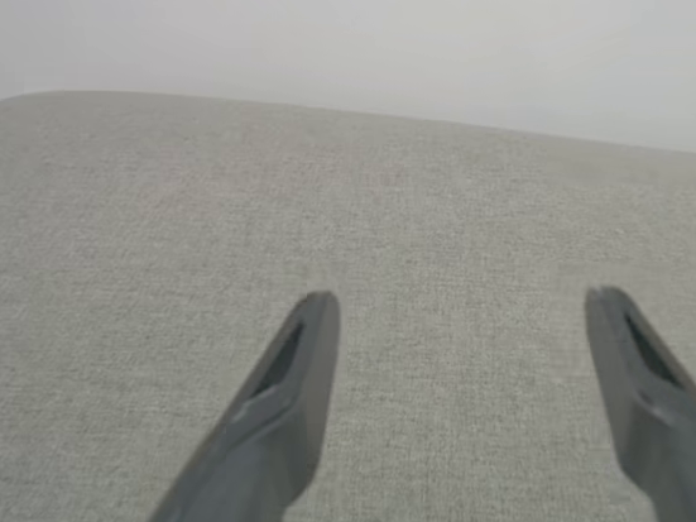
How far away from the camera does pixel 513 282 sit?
0.302 meters

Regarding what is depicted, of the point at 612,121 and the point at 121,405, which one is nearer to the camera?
the point at 121,405

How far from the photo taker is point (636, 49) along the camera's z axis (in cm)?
60.4

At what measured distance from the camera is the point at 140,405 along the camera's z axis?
0.834 ft

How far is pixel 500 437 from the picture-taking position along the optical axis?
0.234m

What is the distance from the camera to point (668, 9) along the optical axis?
22.63 inches

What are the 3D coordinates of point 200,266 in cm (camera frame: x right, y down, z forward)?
(-6.9, 0.2, 31.8)

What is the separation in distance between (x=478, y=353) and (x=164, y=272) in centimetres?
15.3

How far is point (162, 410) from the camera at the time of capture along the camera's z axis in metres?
0.252

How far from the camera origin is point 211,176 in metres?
0.392

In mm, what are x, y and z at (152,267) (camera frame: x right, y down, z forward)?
(-91, 2, 320)

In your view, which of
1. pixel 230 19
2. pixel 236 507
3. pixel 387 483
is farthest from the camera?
pixel 230 19

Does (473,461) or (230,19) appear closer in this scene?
(473,461)

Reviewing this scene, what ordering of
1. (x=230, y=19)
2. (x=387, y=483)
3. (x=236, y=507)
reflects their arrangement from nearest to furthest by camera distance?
(x=236, y=507) < (x=387, y=483) < (x=230, y=19)

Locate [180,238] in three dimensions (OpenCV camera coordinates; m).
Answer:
(-0.084, -0.013, 0.339)

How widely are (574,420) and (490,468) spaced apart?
41mm

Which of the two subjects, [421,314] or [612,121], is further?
[612,121]

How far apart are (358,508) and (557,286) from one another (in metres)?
0.146

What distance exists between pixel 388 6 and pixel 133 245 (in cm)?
39.6

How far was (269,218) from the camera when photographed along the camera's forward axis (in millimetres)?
353

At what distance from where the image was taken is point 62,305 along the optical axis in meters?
0.301

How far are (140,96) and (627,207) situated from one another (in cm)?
37.6

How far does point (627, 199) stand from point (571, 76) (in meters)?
0.310
